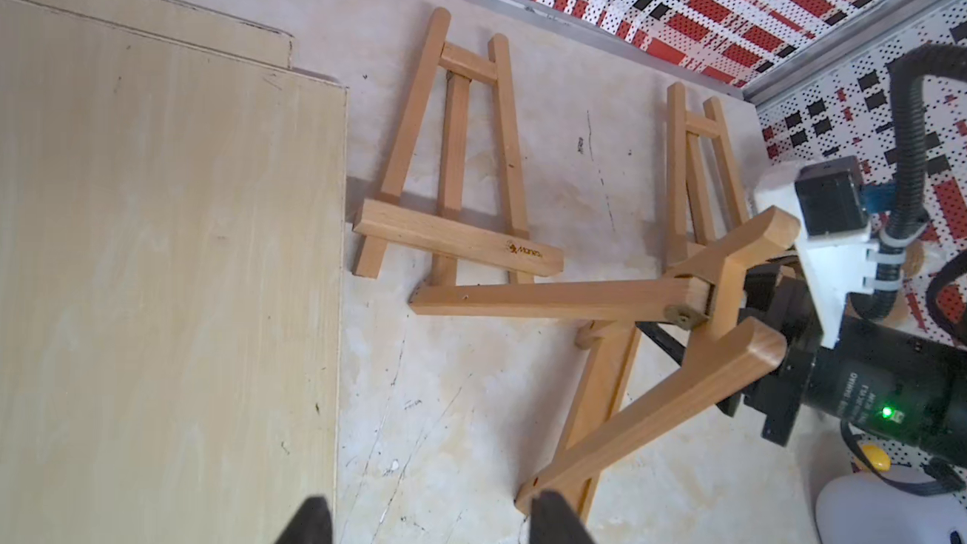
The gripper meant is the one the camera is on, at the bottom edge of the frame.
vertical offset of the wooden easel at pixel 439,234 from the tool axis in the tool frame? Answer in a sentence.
It's 9.2cm down in the gripper's frame.
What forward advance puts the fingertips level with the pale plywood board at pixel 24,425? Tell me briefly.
About 15.0cm.
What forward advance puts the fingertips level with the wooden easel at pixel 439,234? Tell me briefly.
About 30.5cm.
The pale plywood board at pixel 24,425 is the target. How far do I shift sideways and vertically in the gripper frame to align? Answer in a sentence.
It's 23.4cm to the left and 13.2cm down.
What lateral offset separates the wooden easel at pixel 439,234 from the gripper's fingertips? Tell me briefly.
0.9cm to the right, approximately.
